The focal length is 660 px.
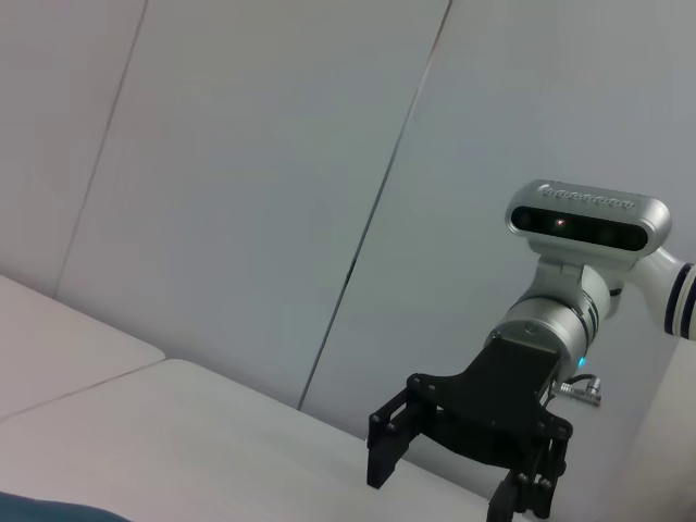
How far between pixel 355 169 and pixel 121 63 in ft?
1.186

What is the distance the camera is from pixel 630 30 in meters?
0.779

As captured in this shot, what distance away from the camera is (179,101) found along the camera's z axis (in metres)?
0.908

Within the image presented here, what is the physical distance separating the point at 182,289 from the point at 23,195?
27.6 cm

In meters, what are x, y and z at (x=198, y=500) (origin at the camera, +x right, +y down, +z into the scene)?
(-0.123, 0.203, 0.576)

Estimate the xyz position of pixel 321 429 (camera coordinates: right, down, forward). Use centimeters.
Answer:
(-2.5, 20.5, 83.2)

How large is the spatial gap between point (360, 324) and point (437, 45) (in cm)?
36.7

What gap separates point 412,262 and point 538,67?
0.918ft

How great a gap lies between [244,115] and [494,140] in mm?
330

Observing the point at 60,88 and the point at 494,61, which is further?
the point at 60,88

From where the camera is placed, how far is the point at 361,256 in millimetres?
865

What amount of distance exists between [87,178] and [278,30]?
0.341 m

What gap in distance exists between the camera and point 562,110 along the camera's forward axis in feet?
2.622

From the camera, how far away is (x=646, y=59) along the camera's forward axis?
2.547 ft

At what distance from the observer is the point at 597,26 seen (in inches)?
30.97

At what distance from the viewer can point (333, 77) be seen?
861 millimetres

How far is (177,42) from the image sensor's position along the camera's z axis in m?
0.904

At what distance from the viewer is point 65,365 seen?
2.450 ft

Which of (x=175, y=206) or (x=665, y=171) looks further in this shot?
(x=175, y=206)

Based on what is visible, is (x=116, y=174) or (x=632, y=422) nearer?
(x=632, y=422)

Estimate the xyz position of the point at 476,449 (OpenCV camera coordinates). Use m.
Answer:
(0.079, 0.108, 0.390)
